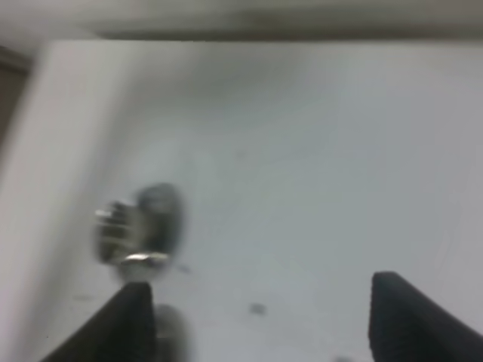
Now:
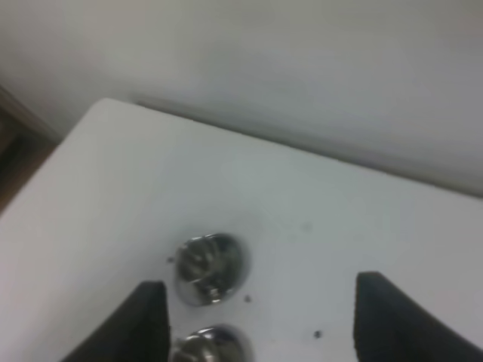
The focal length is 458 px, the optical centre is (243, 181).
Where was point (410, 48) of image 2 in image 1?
out of view
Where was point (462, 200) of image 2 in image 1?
[422, 57]
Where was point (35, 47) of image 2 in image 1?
out of view
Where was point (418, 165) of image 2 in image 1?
[372, 12]
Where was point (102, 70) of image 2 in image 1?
[0, 6]
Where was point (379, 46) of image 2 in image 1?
out of view
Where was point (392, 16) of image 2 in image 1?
out of view
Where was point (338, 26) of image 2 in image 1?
out of view
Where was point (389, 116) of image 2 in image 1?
out of view
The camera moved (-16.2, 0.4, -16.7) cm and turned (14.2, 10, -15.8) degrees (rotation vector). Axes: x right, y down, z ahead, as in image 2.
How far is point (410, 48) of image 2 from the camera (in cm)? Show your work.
Same point in image 1: out of view, so can't triangulate
Depth ≈ 42.7 cm
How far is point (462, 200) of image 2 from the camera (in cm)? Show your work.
Same point in image 1: (422, 57)
Lens distortion: small
Without the rotation = (422, 57) rotated by (-14.2, -10, 15.8) degrees = (342, 214)
Disparity in x = 342 − 462 = -120 px
Pixels from centre = 342 − 243 = 99 px
Depth = (focal length × move right − pixels from centre × move ahead) / disparity = (458 × (-16.2) − 99 × (-16.7)) / (-120) = (-7419.6 − (-1653.3)) / (-120) = -5766.3 / (-120) = 48.1 cm
